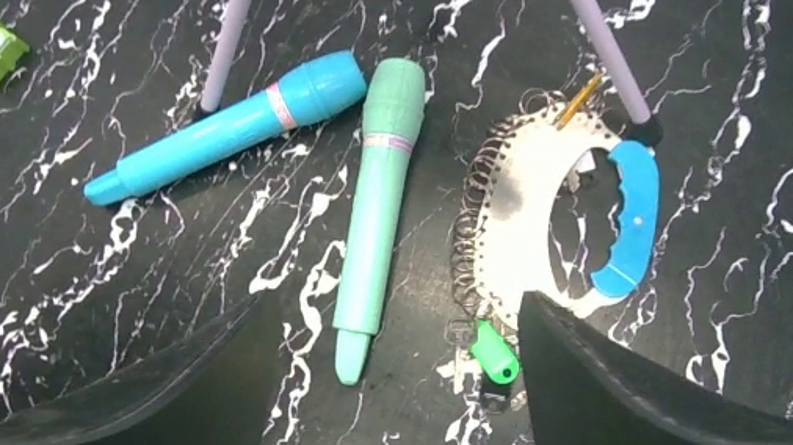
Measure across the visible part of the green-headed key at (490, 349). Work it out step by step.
Actual size ~ 4.3 cm
Opposite edges: (476, 328), (512, 381)
Apparent size = sqrt((512 - 476)**2 + (381 - 328)**2) = 64 px
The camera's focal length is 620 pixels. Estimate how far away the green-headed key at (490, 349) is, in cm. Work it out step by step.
Distance = focal length * actual size / apparent size = 620 * 4.3 / 64 = 41.7 cm
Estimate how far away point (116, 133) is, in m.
0.51
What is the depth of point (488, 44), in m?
0.49
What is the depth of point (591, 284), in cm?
43.3
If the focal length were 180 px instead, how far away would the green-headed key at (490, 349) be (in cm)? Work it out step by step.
Distance = focal length * actual size / apparent size = 180 * 4.3 / 64 = 12.1 cm
